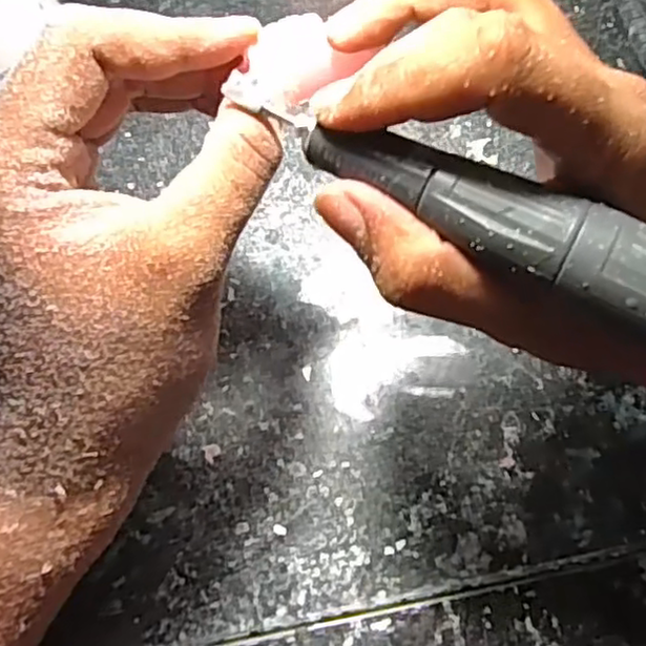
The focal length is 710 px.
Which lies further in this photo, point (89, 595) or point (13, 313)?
point (89, 595)

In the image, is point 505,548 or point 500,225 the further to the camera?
point 505,548

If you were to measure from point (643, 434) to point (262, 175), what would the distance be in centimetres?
17.4

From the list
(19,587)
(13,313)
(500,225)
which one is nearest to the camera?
(500,225)

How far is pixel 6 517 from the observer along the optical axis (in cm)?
20.2

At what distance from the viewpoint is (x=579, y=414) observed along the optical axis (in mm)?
268

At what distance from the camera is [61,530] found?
8.07 inches

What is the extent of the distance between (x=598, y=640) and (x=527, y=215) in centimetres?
16.1

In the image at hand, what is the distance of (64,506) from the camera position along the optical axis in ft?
0.667

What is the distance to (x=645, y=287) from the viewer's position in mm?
148

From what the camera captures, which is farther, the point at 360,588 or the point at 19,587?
the point at 360,588

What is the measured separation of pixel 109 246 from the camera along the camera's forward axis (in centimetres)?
18.0

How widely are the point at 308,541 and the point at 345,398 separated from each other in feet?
0.166

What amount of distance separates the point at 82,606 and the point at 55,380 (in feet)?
0.371

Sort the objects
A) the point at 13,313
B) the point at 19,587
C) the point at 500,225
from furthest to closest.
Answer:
the point at 19,587 > the point at 13,313 > the point at 500,225

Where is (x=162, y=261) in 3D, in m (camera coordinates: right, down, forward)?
(-0.039, -0.016, 0.181)

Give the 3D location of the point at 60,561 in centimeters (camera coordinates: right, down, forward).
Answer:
(-6.8, 6.0, 20.8)

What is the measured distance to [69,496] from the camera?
203 millimetres

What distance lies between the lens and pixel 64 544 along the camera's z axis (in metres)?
0.207

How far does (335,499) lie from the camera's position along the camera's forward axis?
0.880 feet

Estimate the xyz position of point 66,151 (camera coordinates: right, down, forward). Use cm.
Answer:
(-6.3, -4.3, 17.8)

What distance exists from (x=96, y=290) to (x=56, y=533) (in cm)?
6.7
